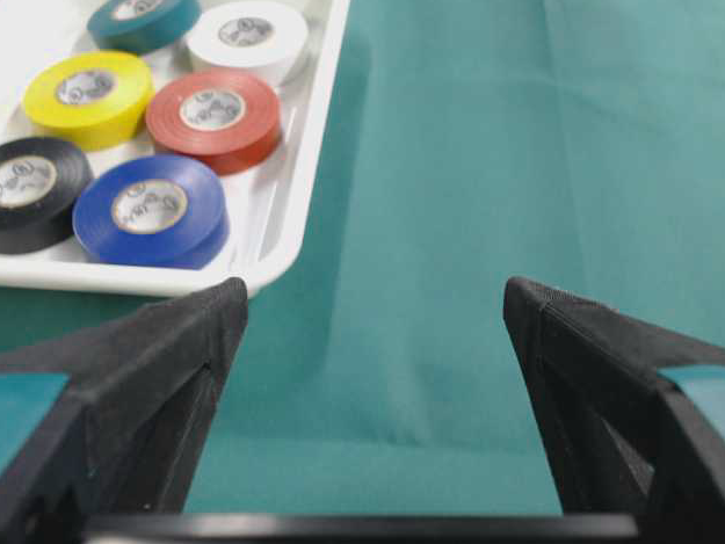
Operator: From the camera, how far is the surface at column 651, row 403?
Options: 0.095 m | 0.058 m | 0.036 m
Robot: 0.095 m
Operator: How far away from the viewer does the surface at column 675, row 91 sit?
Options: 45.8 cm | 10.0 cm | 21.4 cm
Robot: 45.8 cm
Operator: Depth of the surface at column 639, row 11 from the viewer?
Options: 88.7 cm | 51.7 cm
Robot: 51.7 cm
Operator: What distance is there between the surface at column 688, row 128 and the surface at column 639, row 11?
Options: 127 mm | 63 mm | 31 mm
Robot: 127 mm
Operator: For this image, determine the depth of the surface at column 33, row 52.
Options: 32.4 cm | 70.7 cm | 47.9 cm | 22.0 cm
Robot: 47.9 cm
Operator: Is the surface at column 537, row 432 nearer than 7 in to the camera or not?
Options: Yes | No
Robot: No
